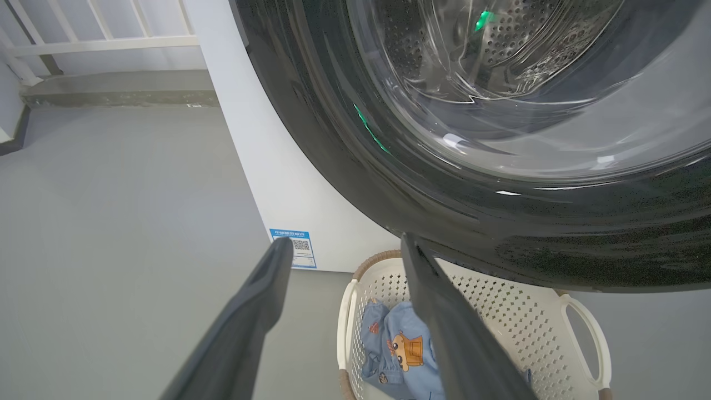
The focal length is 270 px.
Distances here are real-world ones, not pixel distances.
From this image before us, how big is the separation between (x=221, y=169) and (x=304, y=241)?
0.429m

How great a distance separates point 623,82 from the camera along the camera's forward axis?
0.254 meters

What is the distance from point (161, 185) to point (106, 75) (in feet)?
2.603

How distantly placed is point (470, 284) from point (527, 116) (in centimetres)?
25.8

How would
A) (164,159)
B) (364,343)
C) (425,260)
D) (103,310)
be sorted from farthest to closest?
(164,159), (103,310), (364,343), (425,260)

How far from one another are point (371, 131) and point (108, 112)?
1.206 metres

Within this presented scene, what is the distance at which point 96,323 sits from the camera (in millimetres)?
458

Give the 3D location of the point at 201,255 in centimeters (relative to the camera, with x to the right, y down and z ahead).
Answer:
(-30.9, 12.6, 55.5)

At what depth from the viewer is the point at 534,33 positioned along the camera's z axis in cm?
26.6

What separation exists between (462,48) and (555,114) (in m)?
0.123

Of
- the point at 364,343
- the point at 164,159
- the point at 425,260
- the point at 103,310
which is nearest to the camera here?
the point at 425,260

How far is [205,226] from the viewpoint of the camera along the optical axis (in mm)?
607

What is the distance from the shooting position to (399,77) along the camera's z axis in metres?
0.277

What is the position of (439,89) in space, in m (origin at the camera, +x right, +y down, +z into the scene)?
(0.093, -0.115, 0.299)

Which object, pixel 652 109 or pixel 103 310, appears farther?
pixel 103 310

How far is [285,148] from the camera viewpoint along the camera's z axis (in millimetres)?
323

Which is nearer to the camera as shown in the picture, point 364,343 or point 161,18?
point 364,343

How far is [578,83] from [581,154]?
78 mm

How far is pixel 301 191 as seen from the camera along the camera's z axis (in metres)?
0.369

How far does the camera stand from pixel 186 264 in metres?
0.543

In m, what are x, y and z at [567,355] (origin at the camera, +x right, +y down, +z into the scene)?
(0.254, 0.191, 0.315)

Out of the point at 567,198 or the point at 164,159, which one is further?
the point at 164,159

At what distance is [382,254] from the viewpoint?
394 mm
